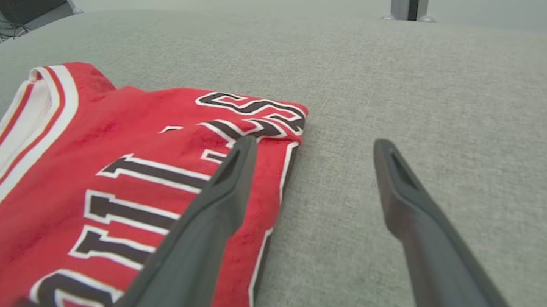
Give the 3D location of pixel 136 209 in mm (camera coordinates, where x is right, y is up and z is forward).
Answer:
(-54, -22, 131)

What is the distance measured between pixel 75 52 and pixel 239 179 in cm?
38.8

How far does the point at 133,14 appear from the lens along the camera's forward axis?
0.47 m

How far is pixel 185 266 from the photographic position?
2.65 inches

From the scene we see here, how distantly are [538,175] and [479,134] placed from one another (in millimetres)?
38

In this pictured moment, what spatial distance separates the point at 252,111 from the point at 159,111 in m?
0.05

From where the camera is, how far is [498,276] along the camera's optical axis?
11.1cm

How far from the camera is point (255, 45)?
302 millimetres

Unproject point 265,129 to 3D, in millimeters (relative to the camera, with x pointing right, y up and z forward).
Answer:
(-4, 13, 155)

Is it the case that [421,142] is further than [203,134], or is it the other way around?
[421,142]

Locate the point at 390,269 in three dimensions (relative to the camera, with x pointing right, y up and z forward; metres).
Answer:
(0.050, -0.049, 0.125)

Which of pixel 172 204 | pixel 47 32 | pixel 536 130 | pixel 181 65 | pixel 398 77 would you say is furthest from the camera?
pixel 47 32

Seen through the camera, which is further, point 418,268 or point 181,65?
point 181,65

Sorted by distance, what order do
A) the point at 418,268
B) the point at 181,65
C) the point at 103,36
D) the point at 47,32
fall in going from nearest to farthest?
the point at 418,268 < the point at 181,65 < the point at 103,36 < the point at 47,32

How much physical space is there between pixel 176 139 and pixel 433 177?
12.9cm

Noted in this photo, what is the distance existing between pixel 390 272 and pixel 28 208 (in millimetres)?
154

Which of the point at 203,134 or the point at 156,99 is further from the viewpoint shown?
the point at 156,99

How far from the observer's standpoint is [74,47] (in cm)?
39.5

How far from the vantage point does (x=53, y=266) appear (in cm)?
12.0

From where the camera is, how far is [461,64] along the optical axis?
0.21 m

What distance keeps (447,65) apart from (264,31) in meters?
0.20

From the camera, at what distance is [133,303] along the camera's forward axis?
0.198 feet

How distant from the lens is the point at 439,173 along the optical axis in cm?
14.9
